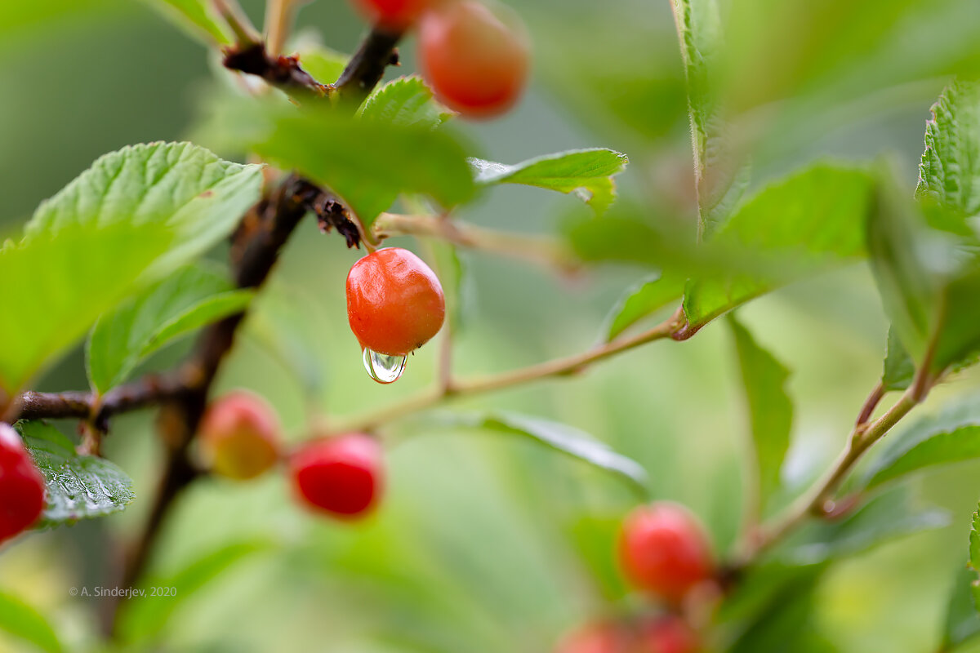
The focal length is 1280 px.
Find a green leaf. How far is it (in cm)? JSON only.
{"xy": [157, 196], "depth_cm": 13.3}
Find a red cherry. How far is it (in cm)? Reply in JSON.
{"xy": [394, 302], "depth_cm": 14.6}
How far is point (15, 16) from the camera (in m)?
0.133
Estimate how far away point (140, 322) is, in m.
0.164
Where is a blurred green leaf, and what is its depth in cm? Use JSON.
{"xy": [368, 160], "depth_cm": 11.4}
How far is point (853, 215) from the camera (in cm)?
12.1
